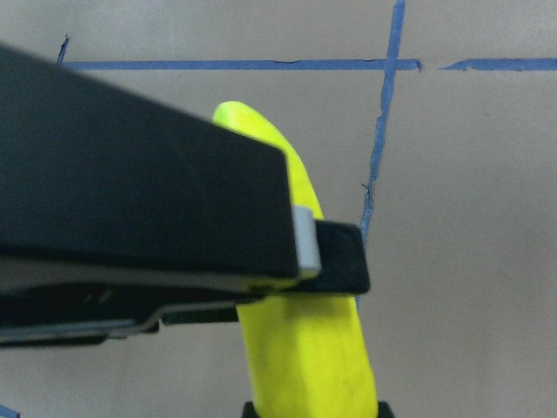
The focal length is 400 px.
between the surface at (367, 138) and the surface at (183, 165) which is further from camera -> the surface at (367, 138)
please estimate depth for the surface at (109, 101)
Round it. Spell it out. -> six centimetres
Estimate the distance from the camera to the surface at (528, 111). Round it. Spell it out. -> thirty-one centimetres
depth of the surface at (413, 273)
Round it. Spell it out. -> thirty-two centimetres
How far off is the surface at (174, 151) from whoever took this picture? Round it. Spell it out. -> six centimetres
how far away is the surface at (443, 300) from the camera in this shot
Round it. Spell it out. -> thirty-one centimetres
